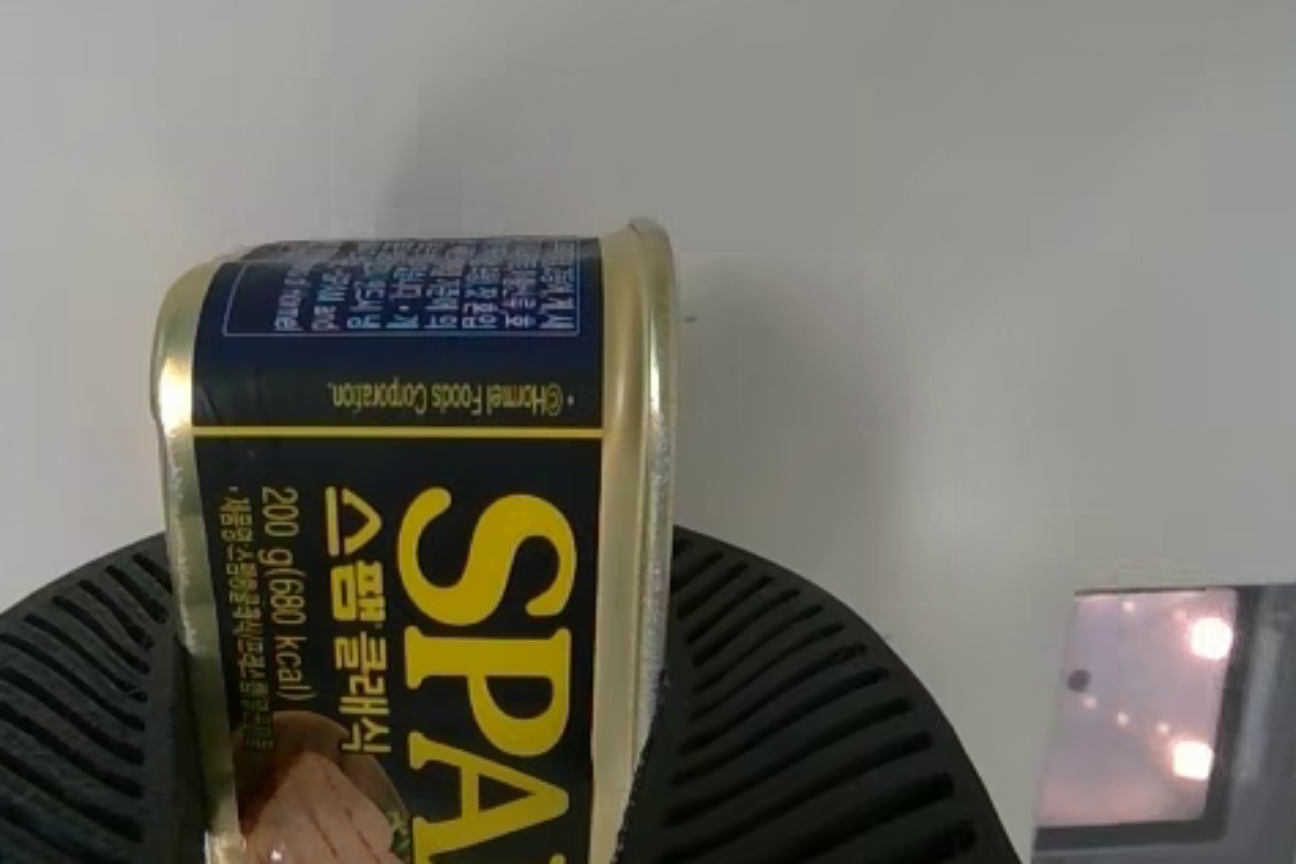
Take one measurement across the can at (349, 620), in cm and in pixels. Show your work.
Physical size ≈ 4.5 cm
Opposite edges: (179, 620), (663, 620)
Apparent size = 663 − 179 = 484 px
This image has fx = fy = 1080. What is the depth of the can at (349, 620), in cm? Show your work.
Depth = focal length × physical size / apparent size = 1080 × 4.5 / 484 = 10.0 cm
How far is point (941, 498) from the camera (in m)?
0.188
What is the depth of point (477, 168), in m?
0.172
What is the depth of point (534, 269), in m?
0.096
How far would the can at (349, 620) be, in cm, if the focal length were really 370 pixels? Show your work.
Depth = focal length × physical size / apparent size = 370 × 4.5 / 484 = 3.4 cm
